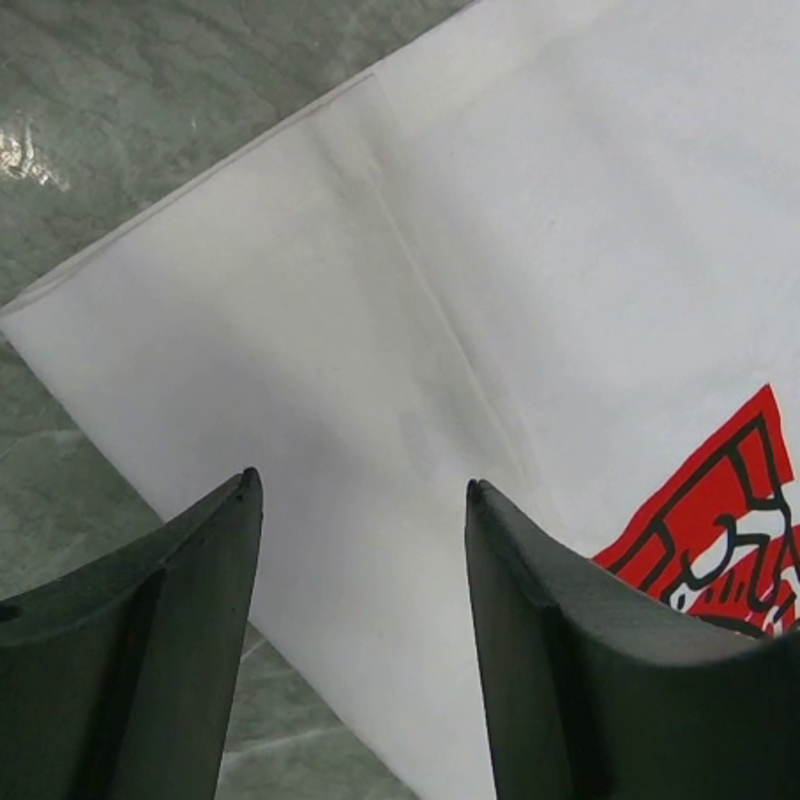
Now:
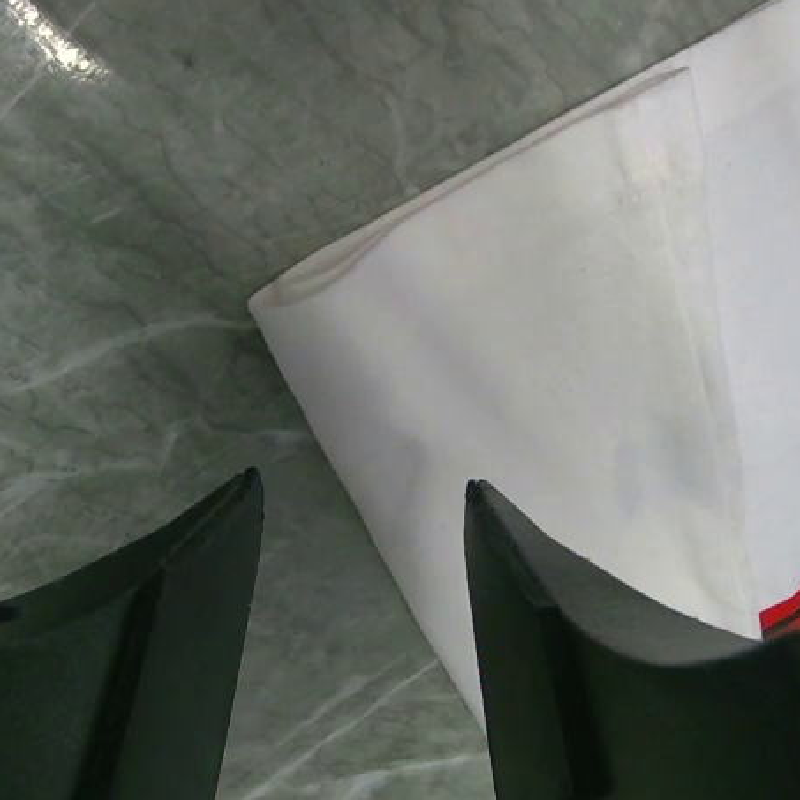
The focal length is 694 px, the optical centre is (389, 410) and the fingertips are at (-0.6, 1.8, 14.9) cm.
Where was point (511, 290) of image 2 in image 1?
[256, 282]
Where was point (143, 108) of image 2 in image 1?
out of view
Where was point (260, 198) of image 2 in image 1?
out of view
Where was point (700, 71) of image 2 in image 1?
[394, 77]
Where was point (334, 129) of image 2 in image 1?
[57, 157]
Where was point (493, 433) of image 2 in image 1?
[266, 414]
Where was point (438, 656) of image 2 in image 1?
[262, 632]
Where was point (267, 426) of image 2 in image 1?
[43, 428]
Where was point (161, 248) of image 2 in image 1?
out of view
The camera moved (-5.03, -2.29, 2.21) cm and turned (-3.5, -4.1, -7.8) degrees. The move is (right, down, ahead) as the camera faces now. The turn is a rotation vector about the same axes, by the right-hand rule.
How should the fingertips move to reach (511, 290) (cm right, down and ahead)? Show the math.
Match in image 1: (256, 282)
Lens distortion: small
Corrected for the turn = (256, 282) rotated by (3.5, 4.1, 7.8) degrees = (327, 226)
Shift in x = 327 - 511 = -184 px
Pixels from centre = 327 - 389 = -62 px
Depth = (focal length × move right - pixels from centre × move ahead) / shift = (694 × (-5.03) - (-62) × 2.21) / (-184) = (-3490.82 - (-137.02)) / (-184) = -3353.8 / (-184) = 18.2 cm
Right of the camera = (x - centre x) × depth / focal length = (511 - 389) × 18.2 / 694 = 3.2 cm
Down from the camera = (y - centre y) × depth / focal length = (290 - 410) × 18.2 / 694 = -3.1 cm
From the fingertips = (right, down, depth) - fingertips = (3.2, -3.1, 18.2) - (-0.6, 1.8, 14.9) = (3.8, -4.9, 3.3) cm
Is that point where the fingertips would close? no
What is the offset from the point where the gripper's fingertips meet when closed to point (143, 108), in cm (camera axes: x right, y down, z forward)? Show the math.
Match in image 1: out of view, so can't triangulate
Depth by eye ≈ 14.0 cm
Right of the camera = (x - centre x) × depth / focal length = (143 - 389) × 14.0 / 694 = -5.0 cm
Down from the camera = (y - centre y) × depth / focal length = (108 - 410) × 14.0 / 694 = -6.1 cm
From the fingertips = (right, down, depth) - fingertips = (-5.0, -6.1, 14.0) - (-0.6, 1.8, 14.9) = (-4.4, -7.9, -0.9) cm
Is that point where the fingertips would close? no
